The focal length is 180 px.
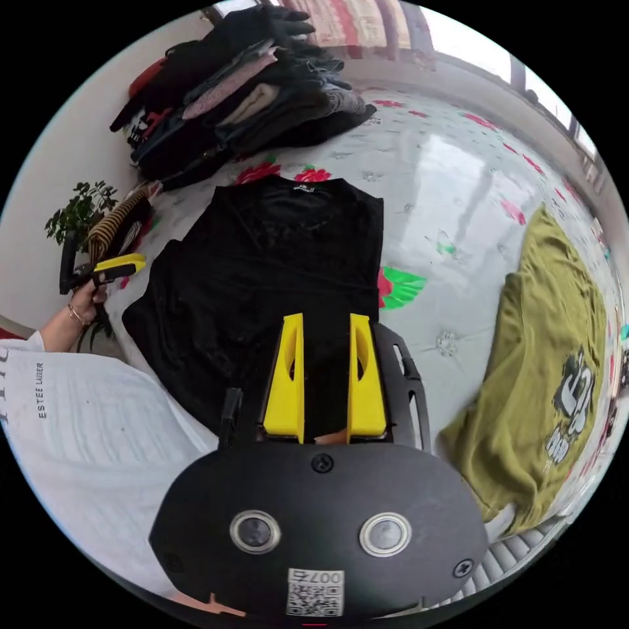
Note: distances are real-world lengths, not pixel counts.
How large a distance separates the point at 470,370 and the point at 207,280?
46.4 cm

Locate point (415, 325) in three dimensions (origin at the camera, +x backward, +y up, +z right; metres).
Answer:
(-0.231, -0.008, 0.139)

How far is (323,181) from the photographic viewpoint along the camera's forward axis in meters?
0.33

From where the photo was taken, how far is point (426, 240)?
25.9 cm

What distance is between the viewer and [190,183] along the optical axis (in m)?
0.47

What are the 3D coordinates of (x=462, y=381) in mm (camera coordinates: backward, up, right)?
(-198, -87, 207)

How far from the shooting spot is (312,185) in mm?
330

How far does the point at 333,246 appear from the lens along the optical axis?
28.1cm

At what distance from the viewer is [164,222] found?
0.45 metres

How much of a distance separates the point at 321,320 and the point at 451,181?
0.44m

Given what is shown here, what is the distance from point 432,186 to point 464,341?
328 millimetres

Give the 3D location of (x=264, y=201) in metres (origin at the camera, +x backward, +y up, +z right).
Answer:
(-0.344, 0.256, -0.110)

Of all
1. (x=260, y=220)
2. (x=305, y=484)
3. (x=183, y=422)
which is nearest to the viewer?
(x=305, y=484)

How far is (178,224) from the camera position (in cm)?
41.5

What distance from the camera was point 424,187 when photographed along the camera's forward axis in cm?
28.7

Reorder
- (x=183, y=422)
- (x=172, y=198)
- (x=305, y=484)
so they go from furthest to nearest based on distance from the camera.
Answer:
(x=172, y=198), (x=183, y=422), (x=305, y=484)

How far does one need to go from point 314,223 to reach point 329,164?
211 mm

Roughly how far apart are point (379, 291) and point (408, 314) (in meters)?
0.05

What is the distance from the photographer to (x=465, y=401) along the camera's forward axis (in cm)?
19.0

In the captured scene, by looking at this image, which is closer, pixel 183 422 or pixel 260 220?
pixel 183 422

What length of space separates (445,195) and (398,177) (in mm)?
111

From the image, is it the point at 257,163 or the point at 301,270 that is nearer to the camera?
the point at 301,270

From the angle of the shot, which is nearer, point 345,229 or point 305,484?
point 305,484
